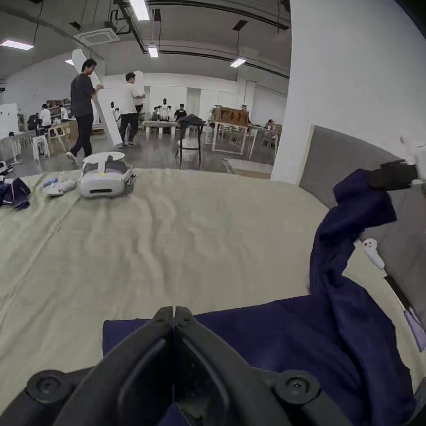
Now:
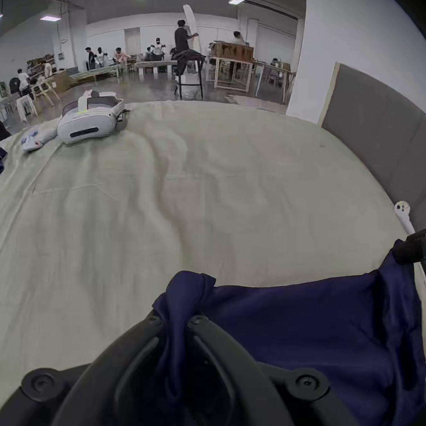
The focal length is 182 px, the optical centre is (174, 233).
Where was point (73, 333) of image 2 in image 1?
[85, 325]
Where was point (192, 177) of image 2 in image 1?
[178, 234]
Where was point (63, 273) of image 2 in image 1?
[82, 287]
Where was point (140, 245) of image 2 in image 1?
[138, 275]
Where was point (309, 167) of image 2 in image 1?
[275, 223]
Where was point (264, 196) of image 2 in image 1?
[229, 248]
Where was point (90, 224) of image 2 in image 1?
[104, 259]
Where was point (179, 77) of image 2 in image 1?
[181, 141]
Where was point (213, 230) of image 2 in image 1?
[188, 269]
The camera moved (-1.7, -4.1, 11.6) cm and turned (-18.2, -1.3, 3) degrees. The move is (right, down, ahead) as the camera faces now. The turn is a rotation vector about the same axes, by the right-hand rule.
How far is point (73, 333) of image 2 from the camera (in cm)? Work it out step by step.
In image 1: (85, 325)
Lens distortion: too large to triangulate
Estimated depth: about 16.0 cm
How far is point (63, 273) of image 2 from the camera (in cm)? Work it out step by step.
In image 1: (82, 287)
Lens distortion: too large to triangulate
Estimated depth: about 20.0 cm
